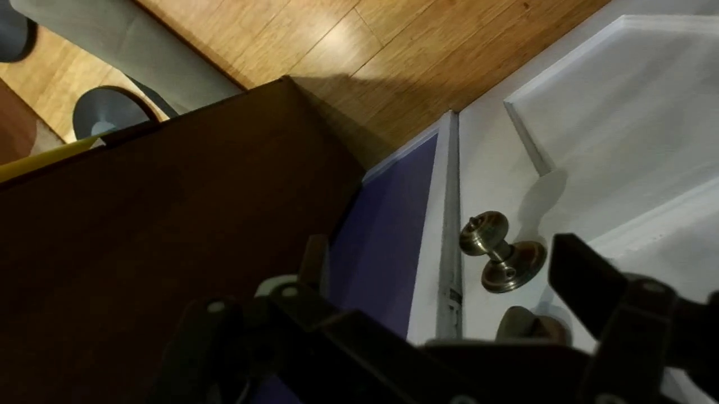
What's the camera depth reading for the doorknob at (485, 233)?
Approx. 0.378 m.
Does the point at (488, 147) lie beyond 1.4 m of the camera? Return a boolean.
False
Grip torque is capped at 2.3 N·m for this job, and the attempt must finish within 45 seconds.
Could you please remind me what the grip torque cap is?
The grip torque cap is 2.3 N·m.
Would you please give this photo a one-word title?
Doorway
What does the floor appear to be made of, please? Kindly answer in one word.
Wood
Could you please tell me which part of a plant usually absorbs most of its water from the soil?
A plant's roots usually absorb most of its water from the soil.
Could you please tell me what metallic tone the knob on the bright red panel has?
The panel with the knob is actually white, and the knob has a brassy tone.
